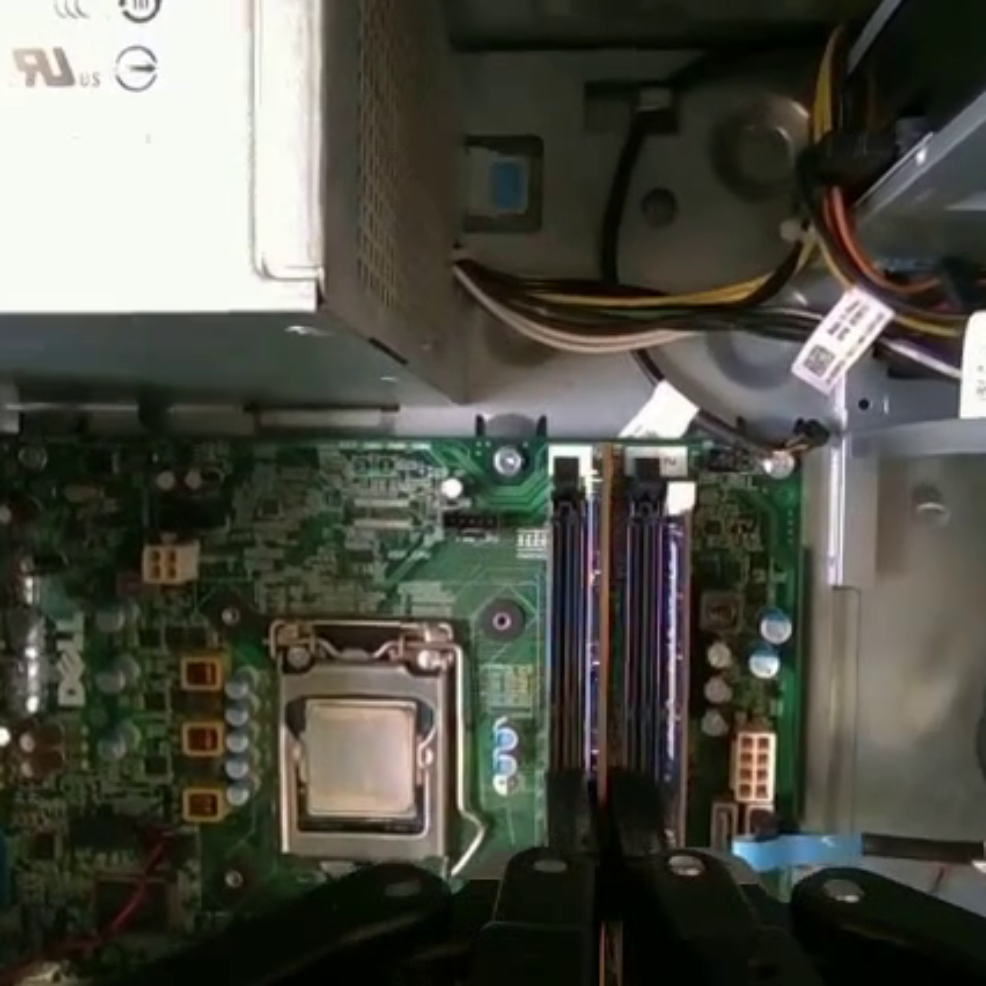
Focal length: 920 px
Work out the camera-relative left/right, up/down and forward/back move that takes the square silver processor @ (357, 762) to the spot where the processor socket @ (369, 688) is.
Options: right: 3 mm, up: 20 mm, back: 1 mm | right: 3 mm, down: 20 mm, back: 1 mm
right: 3 mm, up: 20 mm, back: 1 mm
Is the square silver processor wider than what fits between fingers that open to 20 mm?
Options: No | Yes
Yes
